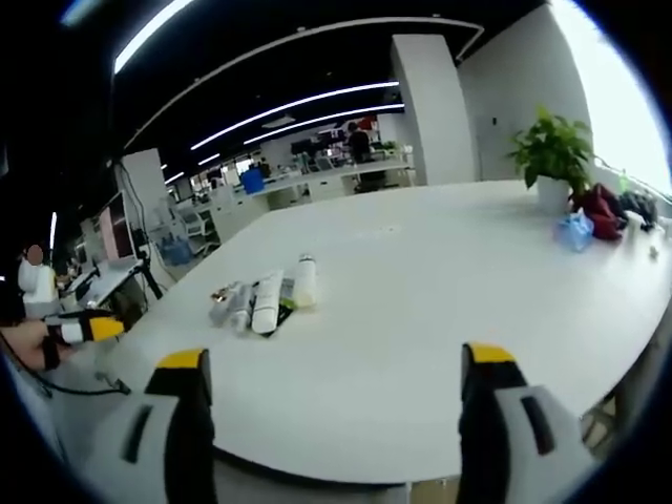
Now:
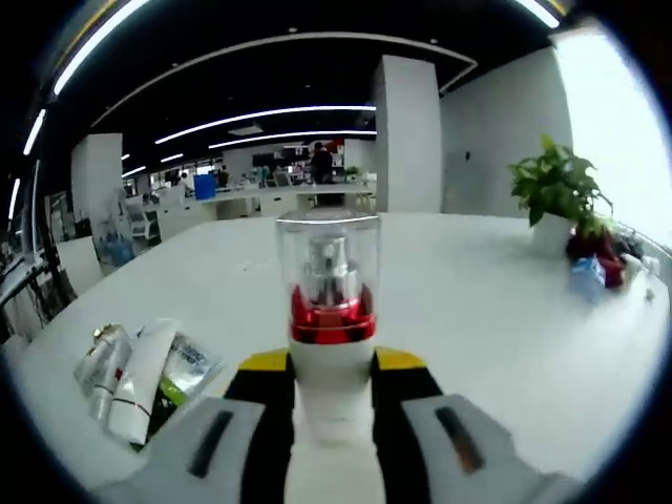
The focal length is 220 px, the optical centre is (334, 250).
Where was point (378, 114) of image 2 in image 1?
[402, 89]
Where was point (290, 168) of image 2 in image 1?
[329, 151]
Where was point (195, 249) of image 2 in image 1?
[271, 233]
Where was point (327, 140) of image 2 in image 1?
[359, 118]
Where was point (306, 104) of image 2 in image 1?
[331, 89]
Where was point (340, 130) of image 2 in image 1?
[370, 107]
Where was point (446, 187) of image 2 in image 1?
[479, 152]
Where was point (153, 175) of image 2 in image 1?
[193, 178]
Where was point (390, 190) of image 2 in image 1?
[426, 162]
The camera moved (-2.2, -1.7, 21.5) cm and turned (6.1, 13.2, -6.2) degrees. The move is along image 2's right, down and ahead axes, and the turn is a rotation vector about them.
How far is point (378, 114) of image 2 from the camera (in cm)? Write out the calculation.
Match in image 1: (402, 89)
Lens distortion: too large to triangulate
Depth ≈ 243.6 cm
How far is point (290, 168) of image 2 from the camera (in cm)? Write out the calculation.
Match in image 1: (329, 151)
Lens distortion: too large to triangulate
Depth ≈ 460.5 cm
